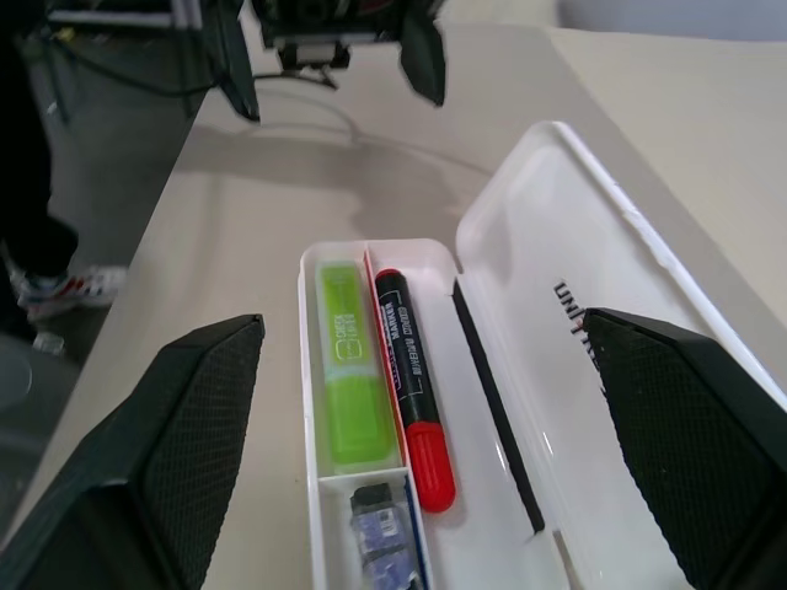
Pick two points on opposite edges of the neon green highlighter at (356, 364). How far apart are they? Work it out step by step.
Physical span ≈ 2.5 cm
Endpoints: (324, 368), (379, 362)
Apparent span = √((379 - 324)² + (368 - 362)²) = 55 px
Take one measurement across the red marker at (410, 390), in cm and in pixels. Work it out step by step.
Physical span ≈ 1.5 cm
Endpoints: (396, 394), (430, 386)
Apparent span = √((430 - 396)² + (394 - 386)²) = 35 px
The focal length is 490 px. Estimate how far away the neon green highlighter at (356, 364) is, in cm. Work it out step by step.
Depth = focal length · physical span / apparent span = 490 · 2.5 / 55 = 22.3 cm
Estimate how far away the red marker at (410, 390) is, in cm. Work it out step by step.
Depth = focal length · physical span / apparent span = 490 · 1.5 / 35 = 21.0 cm
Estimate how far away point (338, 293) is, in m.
0.252
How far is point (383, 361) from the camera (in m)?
0.231
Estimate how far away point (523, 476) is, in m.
0.203
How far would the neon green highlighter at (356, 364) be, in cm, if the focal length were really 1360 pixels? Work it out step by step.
Depth = focal length · physical span / apparent span = 1360 · 2.5 / 55 = 61.8 cm
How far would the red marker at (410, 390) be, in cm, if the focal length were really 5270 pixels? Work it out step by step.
Depth = focal length · physical span / apparent span = 5270 · 1.5 / 35 = 225.9 cm
